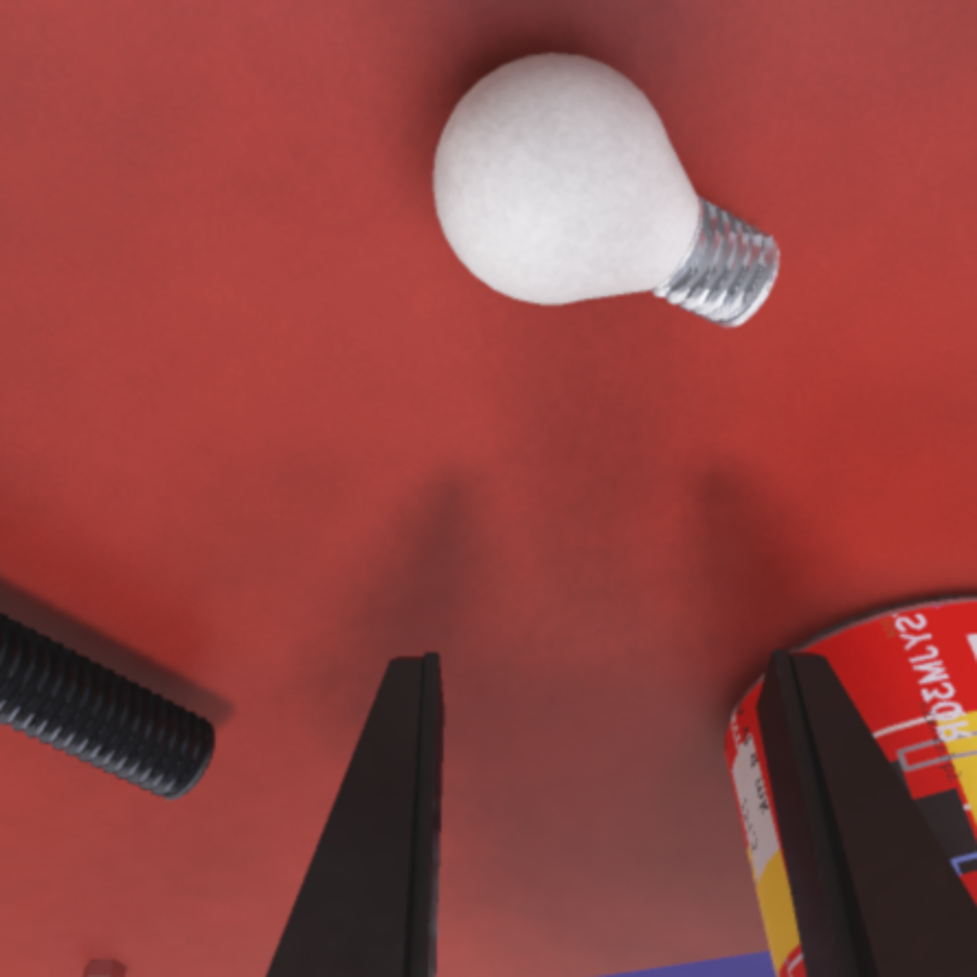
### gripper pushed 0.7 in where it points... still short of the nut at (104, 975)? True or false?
True.

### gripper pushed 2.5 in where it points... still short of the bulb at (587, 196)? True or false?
False.

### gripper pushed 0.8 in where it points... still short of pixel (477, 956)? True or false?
True.

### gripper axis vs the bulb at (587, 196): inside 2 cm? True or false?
False.

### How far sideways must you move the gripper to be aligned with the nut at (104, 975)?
0.111 m left.

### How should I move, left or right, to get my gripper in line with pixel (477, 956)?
Left.

